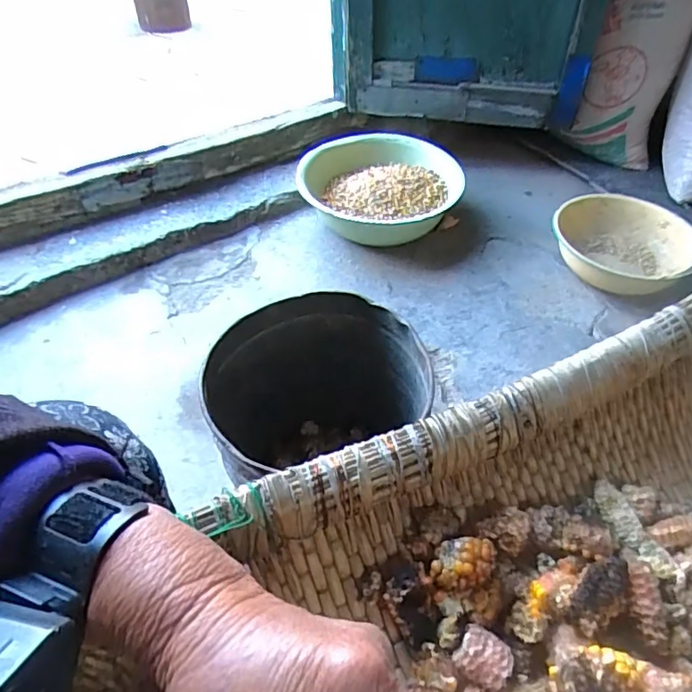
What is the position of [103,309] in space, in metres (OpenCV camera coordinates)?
(-0.439, -0.068, 1.031)

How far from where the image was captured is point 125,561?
219mm

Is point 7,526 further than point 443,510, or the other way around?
point 443,510

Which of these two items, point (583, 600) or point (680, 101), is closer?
point (583, 600)

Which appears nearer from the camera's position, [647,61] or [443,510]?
[443,510]

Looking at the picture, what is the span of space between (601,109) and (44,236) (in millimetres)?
1224

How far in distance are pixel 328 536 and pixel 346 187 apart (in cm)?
95.9

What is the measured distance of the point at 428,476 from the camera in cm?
35.4

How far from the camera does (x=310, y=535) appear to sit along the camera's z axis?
13.18 inches

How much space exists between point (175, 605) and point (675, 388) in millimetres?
378

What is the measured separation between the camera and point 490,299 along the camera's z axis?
3.427ft

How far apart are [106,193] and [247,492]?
38.64 inches

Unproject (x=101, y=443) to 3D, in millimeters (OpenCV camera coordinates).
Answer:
(-118, 47, 276)

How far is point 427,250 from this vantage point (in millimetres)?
1146

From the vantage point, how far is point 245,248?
1146mm

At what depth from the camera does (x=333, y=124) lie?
1.309 metres

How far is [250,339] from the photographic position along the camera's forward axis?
0.637m

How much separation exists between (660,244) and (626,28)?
463mm

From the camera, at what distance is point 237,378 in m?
0.659

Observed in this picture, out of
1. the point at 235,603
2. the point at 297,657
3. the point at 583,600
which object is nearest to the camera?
the point at 297,657

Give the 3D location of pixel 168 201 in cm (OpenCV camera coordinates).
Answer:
(-36.7, -30.2, 116.5)

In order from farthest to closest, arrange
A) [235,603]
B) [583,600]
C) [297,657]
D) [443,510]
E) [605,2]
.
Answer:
[605,2]
[443,510]
[583,600]
[235,603]
[297,657]

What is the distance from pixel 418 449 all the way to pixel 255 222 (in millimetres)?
928
